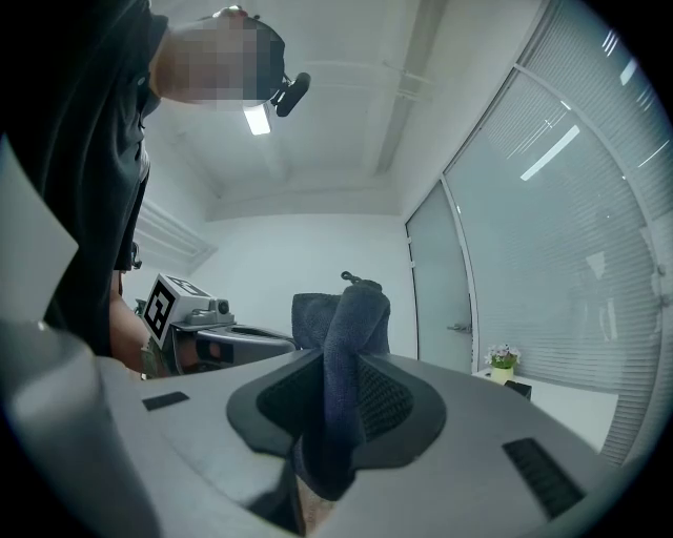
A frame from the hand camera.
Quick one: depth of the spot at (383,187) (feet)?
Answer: 7.5 feet.
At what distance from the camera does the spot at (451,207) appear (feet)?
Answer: 3.7 feet.
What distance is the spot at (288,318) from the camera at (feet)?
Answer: 5.9 feet.
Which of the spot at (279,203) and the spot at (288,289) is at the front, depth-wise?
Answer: The spot at (288,289).
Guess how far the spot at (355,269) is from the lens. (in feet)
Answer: 6.4 feet.
